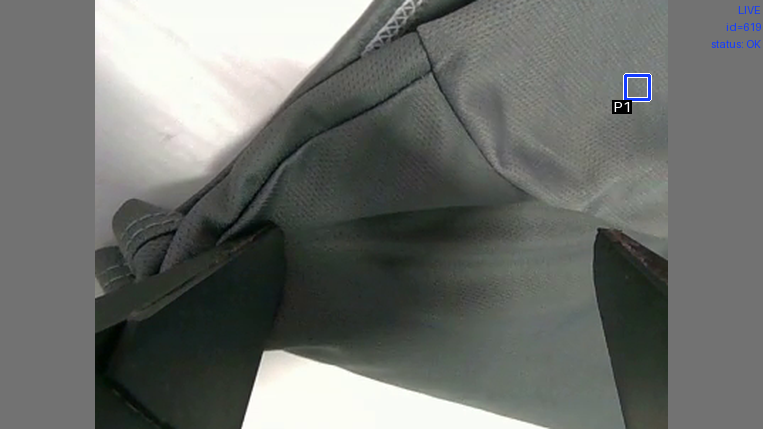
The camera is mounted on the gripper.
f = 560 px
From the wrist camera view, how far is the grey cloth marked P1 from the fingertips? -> approximately 90 millimeters
